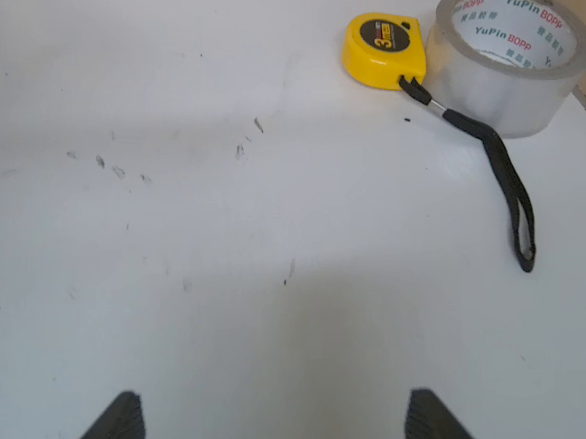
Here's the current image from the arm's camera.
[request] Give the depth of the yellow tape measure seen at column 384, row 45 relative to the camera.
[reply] 28.1 cm
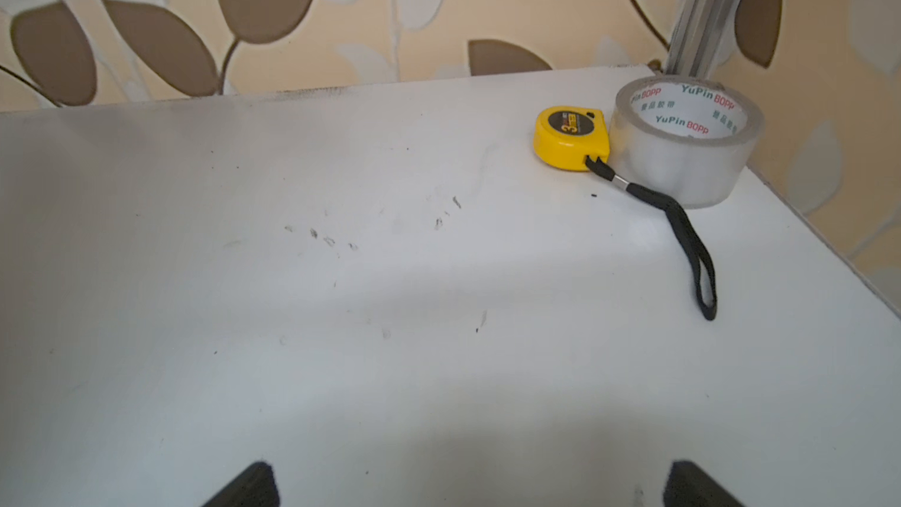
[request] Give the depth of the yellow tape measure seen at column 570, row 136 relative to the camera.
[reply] 28.6 cm
